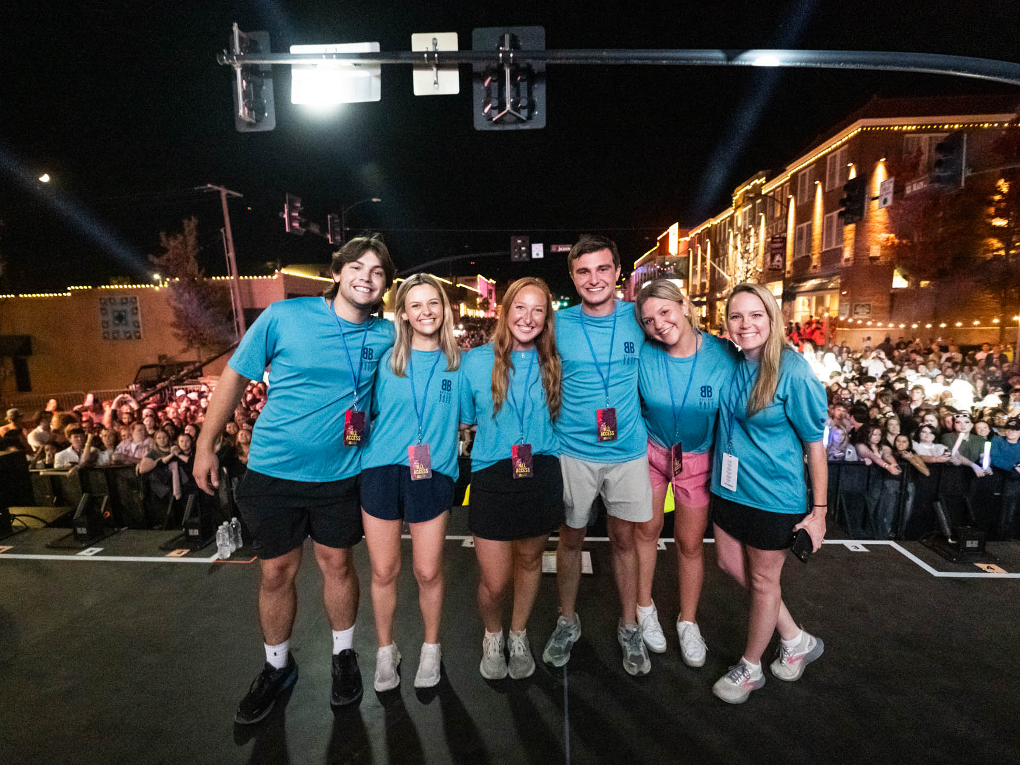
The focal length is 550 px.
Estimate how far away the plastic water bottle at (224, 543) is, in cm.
459.4
